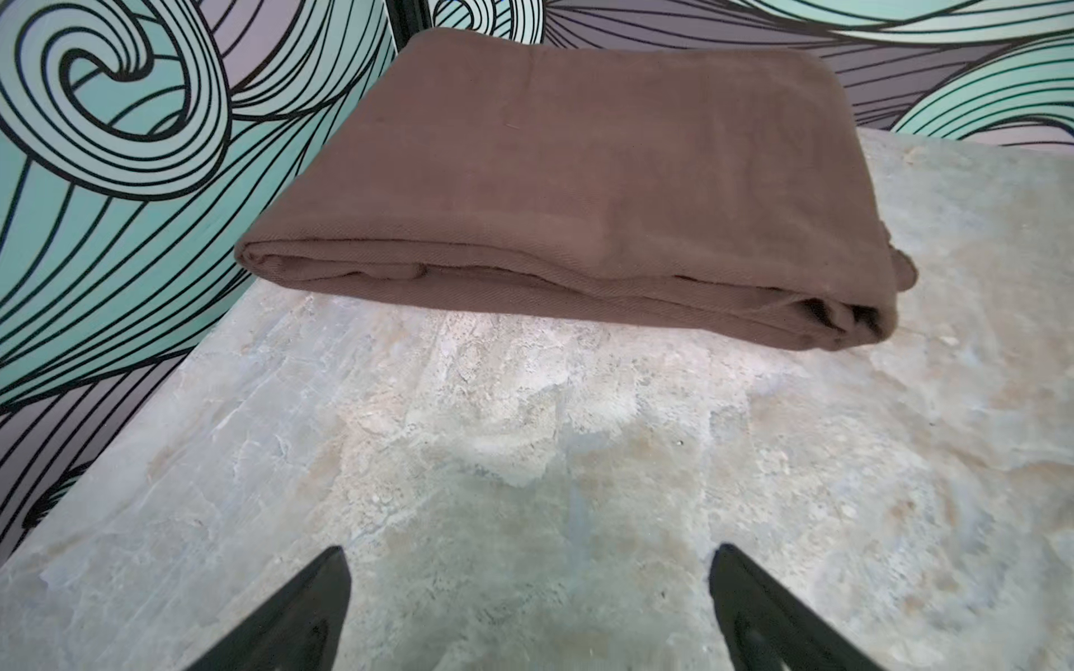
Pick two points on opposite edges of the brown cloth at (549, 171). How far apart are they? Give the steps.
Actual span: about 32.9 cm
Edge pixels: (326, 146), (876, 209)
Span in the image = sqrt((876 - 326)^2 + (209 - 146)^2) = 554 px
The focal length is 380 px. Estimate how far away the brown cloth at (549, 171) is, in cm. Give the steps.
Depth = focal length * actual span / span in the image = 380 * 32.9 / 554 = 22.6 cm
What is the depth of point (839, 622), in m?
0.137
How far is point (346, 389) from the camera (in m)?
0.191
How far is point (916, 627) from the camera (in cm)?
13.6
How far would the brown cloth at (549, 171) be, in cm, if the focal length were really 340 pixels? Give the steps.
Depth = focal length * actual span / span in the image = 340 * 32.9 / 554 = 20.2 cm
